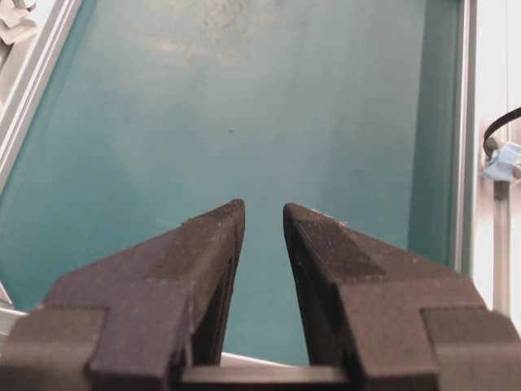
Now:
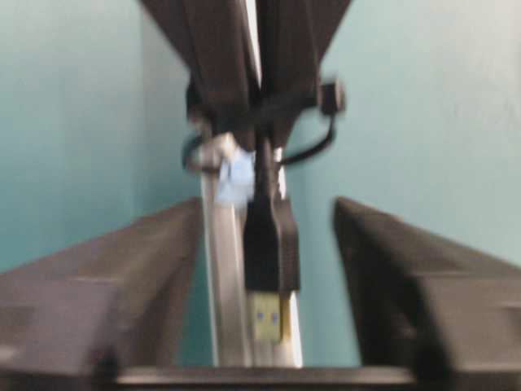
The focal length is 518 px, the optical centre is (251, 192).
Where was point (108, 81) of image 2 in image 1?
[395, 94]
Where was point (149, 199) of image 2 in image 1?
[411, 174]
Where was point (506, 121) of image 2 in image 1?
out of view
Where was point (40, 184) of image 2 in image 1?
[339, 145]
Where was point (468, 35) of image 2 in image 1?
out of view
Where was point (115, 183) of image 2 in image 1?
[390, 158]
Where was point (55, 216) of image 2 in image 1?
[346, 167]
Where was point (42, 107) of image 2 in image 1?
[349, 98]
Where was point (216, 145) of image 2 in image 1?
[492, 137]
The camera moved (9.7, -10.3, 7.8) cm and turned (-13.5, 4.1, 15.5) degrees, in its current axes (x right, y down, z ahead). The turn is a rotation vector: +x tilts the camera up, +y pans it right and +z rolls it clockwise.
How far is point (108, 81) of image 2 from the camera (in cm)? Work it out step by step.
In image 1: (395, 94)
Lens distortion: small
Without the rotation = (395, 94) rotated by (13.5, -4.1, -15.5) degrees = (316, -70)
Shift in x = 316 − 108 = 208 px
Pixels from centre = 316 − 251 = 65 px
Depth = (focal length × move right − pixels from centre × move ahead) ÷ shift = (518 × 9.7 − 65 × 7.8) ÷ 208 = (5024.6 − 507) ÷ 208 = 4517.6 ÷ 208 = 21.7 cm
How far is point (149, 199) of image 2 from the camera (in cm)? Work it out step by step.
In image 1: (411, 174)
Lens distortion: small
Without the rotation = (411, 174) rotated by (13.5, -4.1, -15.5) degrees = (350, 12)
Shift in x = 350 − 149 = 201 px
Pixels from centre = 350 − 251 = 99 px
Depth = (focal length × move right − pixels from centre × move ahead) ÷ shift = (518 × 9.7 − 99 × 7.8) ÷ 201 = (5024.6 − 772.2) ÷ 201 = 4252.4 ÷ 201 = 21.2 cm
